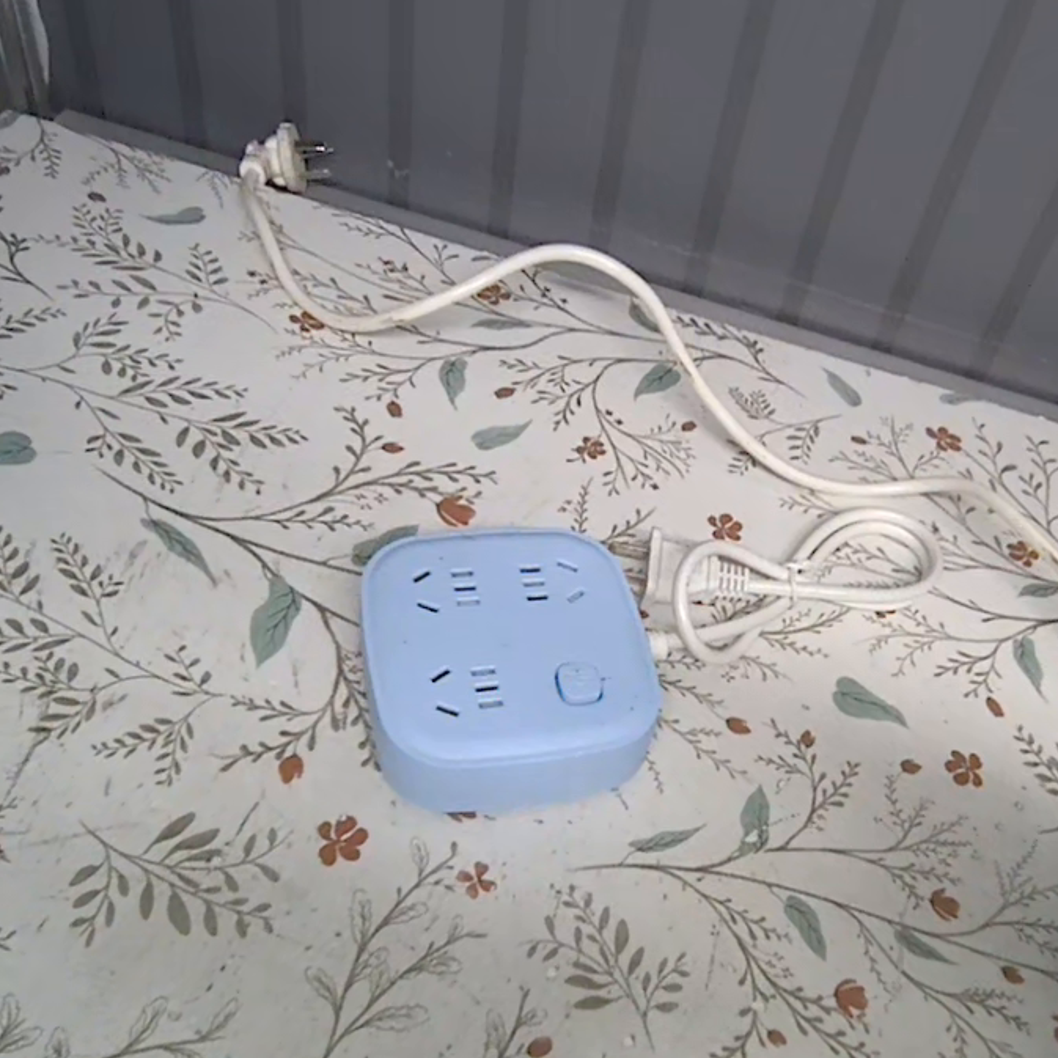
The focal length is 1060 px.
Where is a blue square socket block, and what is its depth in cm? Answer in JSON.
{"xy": [506, 639], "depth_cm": 37.0}
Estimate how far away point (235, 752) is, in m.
0.356
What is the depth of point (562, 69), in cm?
53.0
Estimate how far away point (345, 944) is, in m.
0.326
